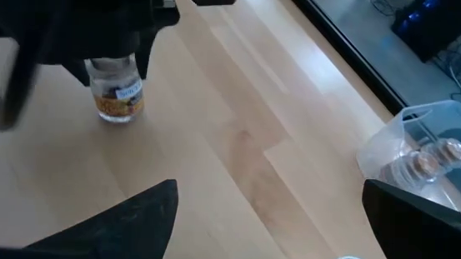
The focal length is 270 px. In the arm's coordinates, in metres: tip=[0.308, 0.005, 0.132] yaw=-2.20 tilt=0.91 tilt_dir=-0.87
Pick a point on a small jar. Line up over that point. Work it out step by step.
Small jar: pixel (116, 86)
Going straight down, the gripper lands at: (211, 249)
Offset right in the picture ≈ -0.094 m
Offset up in the picture ≈ 0.110 m
Picture right, in the arm's axes = (cos(yaw), sin(yaw)) = (cos(-2.20), sin(-2.20)) = (-0.589, -0.808)
Picture up, in the arm's axes = (-sin(yaw), cos(yaw)) = (0.808, -0.589)
Move = offset right × picture right + offset up × picture up = -0.094 × (-0.589, -0.808) + 0.110 × (0.808, -0.589) = (0.144, 0.011) m
Goal = tip + move = (0.308, 0.005) + (0.144, 0.011) = (0.452, 0.016) m
Length of the move = √(0.144² + 0.011²) = 0.144 m
Lined up before moving (within 0.02 m)? 0.144 ≥ 0.02, so no
